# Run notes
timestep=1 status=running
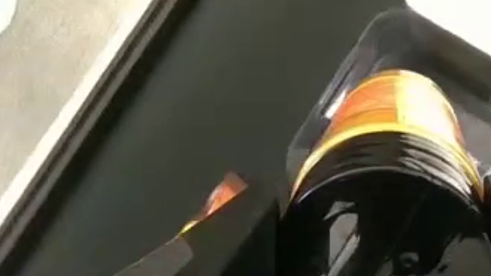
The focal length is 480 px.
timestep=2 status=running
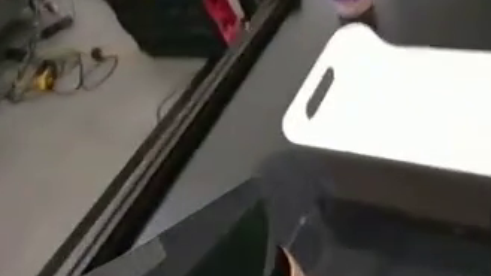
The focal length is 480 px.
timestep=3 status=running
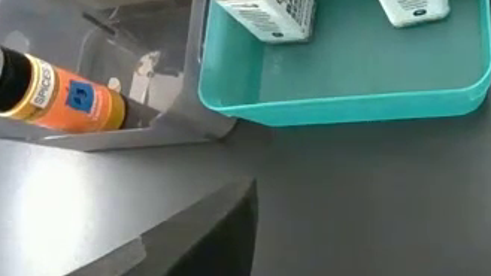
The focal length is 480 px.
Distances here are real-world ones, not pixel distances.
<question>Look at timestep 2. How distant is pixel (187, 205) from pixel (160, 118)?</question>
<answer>64.1 inches</answer>
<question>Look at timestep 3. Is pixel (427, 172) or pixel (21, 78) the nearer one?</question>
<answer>pixel (427, 172)</answer>
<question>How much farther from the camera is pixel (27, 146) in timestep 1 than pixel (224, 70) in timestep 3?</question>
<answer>4.8 inches</answer>
